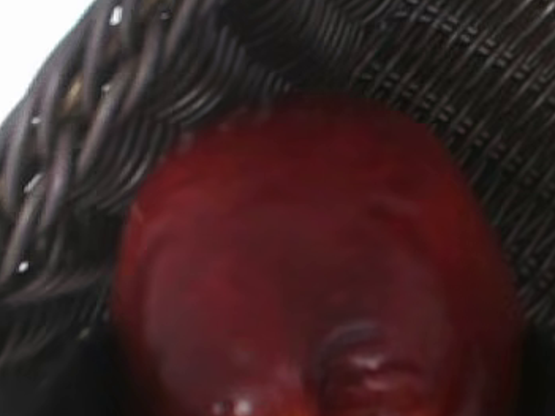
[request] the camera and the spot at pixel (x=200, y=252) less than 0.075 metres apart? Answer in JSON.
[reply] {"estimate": false}
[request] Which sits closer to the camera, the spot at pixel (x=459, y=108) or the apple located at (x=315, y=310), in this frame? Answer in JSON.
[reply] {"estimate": "apple located at (x=315, y=310)"}
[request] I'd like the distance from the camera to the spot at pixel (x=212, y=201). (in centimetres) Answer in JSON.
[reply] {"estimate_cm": 10.7}
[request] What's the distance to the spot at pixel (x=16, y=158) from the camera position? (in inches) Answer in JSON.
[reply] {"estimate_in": 4.7}
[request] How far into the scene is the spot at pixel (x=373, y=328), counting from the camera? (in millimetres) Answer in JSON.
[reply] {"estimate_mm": 95}
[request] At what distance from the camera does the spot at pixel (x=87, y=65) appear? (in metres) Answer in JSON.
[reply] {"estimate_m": 0.117}
